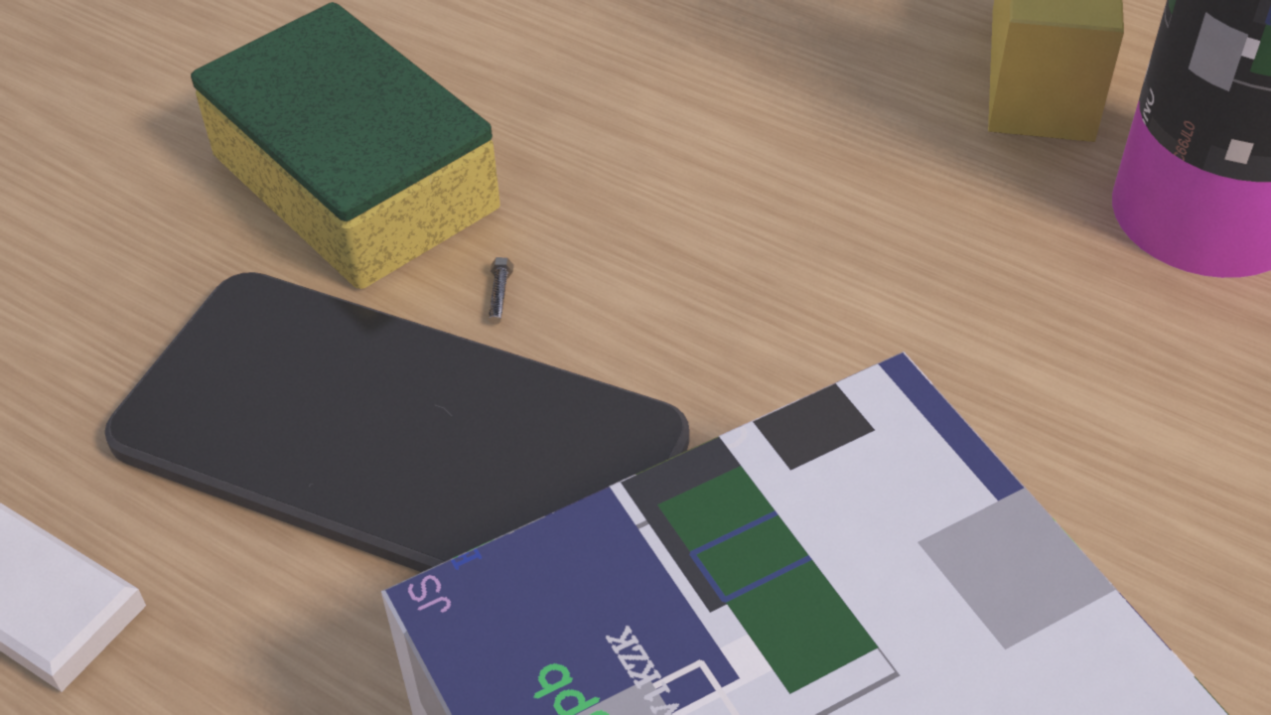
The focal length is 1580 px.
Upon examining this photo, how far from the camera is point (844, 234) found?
50.3 centimetres

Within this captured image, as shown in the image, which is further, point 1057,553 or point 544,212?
point 544,212

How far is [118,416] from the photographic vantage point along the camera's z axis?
1.474 ft

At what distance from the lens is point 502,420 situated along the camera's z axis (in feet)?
1.463

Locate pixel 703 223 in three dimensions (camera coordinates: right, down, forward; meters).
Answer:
(0.022, -0.043, 0.508)

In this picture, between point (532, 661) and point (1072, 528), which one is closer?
point (532, 661)

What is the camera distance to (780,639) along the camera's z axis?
0.338 meters

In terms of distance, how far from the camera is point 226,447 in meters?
0.441

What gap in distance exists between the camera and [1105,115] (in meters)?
0.539

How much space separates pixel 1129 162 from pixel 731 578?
0.731 ft

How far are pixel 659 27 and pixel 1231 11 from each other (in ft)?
0.705

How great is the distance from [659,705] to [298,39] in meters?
0.282

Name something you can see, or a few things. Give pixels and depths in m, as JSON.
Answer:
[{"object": "phone", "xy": [377, 424], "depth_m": 0.446}, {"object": "sponge", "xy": [349, 142], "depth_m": 0.482}]

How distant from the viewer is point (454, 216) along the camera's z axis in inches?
19.63

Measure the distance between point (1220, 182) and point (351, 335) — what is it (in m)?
0.258

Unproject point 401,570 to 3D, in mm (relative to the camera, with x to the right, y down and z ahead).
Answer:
(-62, 57, 424)

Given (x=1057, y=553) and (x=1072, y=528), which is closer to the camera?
(x=1057, y=553)

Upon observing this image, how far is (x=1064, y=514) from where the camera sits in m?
0.431
